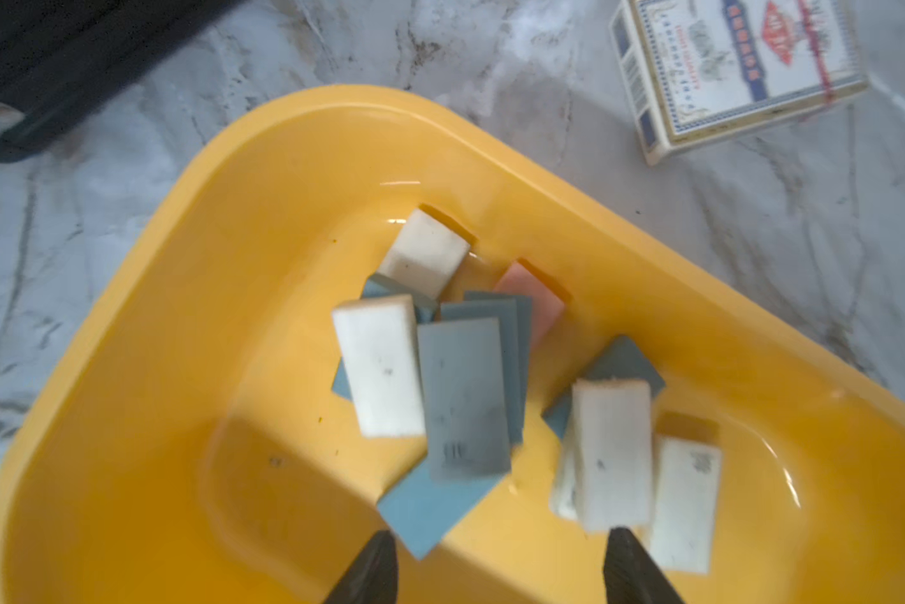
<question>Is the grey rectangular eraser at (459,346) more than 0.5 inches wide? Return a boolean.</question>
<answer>True</answer>
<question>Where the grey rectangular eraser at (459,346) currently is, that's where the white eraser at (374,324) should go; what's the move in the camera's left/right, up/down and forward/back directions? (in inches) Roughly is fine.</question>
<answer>right 1, down 0, back 0</answer>
